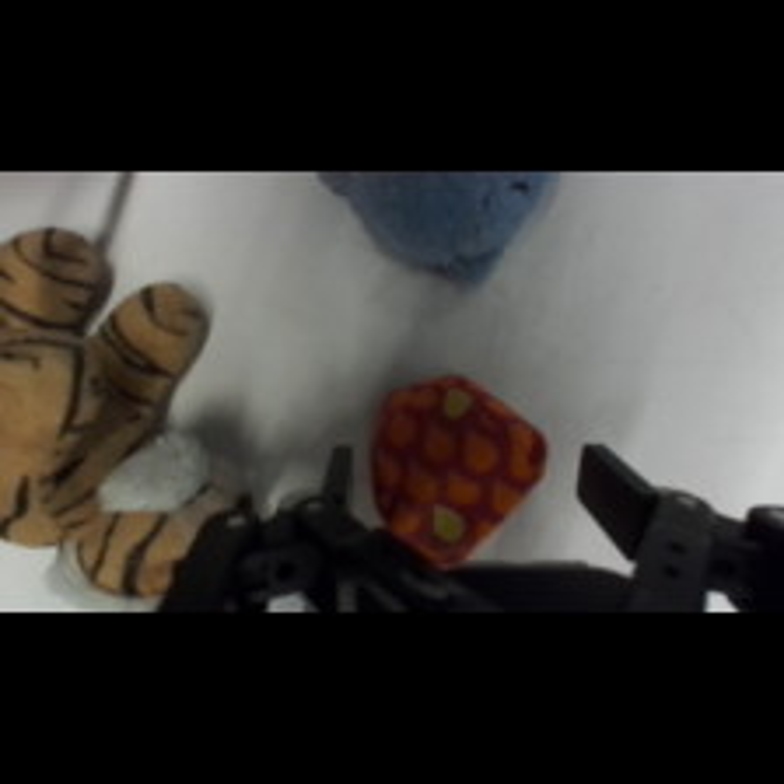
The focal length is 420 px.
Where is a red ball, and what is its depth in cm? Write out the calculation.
Pixel: (456, 470)
Edge pixels: (379, 417), (505, 512)
Span in pixels = sqrt((505 - 379)^2 + (512 - 417)^2) = 158 px
Actual span ≈ 5.3 cm
Distance from the camera = focal length * actual span / span in pixels = 420 * 5.3 / 158 = 14.1 cm
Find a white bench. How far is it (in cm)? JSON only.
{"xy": [666, 334], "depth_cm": 20.0}
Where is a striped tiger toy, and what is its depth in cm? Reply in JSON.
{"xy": [96, 411], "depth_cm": 12.1}
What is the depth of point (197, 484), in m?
0.128
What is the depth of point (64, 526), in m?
0.125
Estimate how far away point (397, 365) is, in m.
0.183
